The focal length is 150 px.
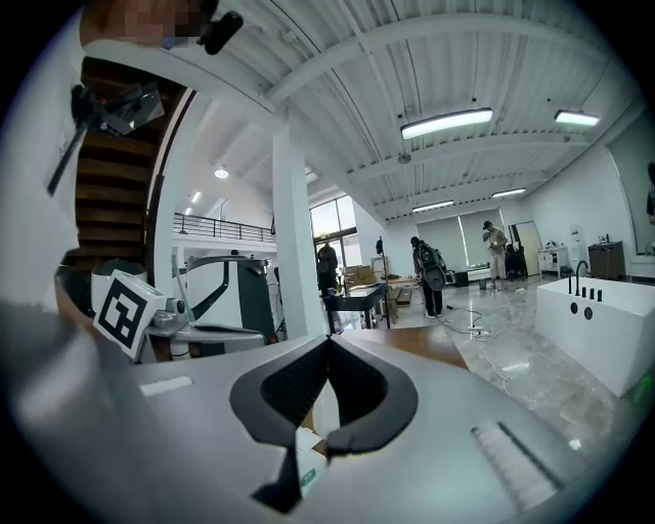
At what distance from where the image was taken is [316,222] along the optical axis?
807.3 centimetres

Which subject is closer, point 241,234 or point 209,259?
point 209,259

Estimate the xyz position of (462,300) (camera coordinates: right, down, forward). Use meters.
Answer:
(3.196, 0.975, 2.980)

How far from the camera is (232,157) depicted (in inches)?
150.19

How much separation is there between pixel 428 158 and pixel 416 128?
90.0 cm

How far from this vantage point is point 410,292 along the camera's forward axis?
16.076 feet

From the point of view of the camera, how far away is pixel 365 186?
3258 mm

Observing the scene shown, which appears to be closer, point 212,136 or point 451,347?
point 451,347

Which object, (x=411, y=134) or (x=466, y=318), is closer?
(x=411, y=134)

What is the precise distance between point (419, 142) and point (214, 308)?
322.2cm

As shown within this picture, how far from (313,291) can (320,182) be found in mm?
6821

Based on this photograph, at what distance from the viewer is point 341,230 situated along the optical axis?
7223 mm

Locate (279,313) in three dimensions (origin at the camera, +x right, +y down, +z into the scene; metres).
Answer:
(-0.974, 1.063, 2.879)

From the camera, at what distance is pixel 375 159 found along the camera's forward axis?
2302mm

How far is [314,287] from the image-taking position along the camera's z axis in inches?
48.50

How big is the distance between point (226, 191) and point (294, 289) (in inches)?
263.48

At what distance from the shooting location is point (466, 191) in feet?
10.500
